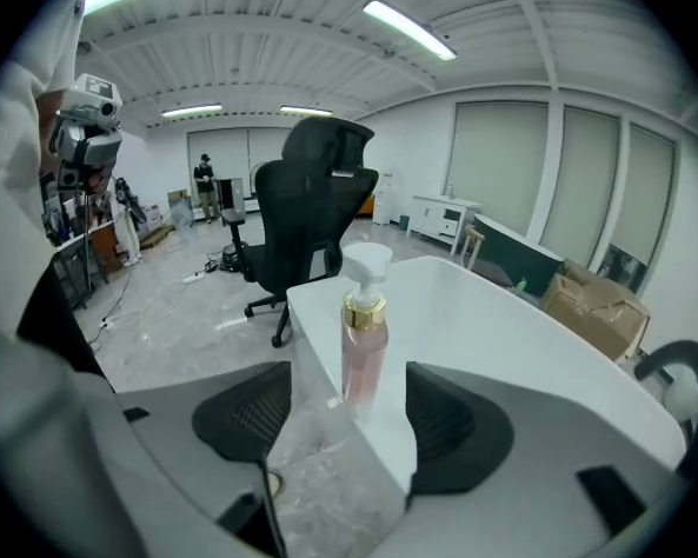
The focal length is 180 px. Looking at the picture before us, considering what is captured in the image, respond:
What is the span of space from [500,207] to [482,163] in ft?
2.47

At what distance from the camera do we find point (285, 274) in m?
0.79

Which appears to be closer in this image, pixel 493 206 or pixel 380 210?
pixel 493 206

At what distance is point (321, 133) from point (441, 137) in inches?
128.97

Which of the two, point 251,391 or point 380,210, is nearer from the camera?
point 251,391

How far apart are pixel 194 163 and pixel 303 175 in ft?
18.55

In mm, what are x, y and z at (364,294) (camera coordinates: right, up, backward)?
(12, -12, -134)

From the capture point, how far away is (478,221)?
6.073 ft

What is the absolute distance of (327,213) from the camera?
68.9cm

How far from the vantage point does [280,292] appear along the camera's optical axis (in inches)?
32.43

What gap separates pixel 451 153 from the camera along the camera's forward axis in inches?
95.45

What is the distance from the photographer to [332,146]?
0.47 m

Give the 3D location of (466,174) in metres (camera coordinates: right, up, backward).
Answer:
(1.907, 1.683, -2.340)

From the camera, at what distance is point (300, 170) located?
476 millimetres

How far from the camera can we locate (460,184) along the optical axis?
2477mm

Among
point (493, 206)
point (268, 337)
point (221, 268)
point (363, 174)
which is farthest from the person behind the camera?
point (493, 206)

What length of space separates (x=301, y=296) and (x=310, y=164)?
40.0 centimetres

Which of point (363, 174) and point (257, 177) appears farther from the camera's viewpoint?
point (363, 174)

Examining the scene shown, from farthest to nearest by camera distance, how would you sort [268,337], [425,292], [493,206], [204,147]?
1. [204,147]
2. [493,206]
3. [268,337]
4. [425,292]

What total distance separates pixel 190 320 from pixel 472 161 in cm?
398.9

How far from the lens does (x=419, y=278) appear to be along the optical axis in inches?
28.86

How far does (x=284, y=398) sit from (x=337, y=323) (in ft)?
1.13

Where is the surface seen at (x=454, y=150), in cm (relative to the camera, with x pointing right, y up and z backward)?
(178.6, 216.3, -235.2)
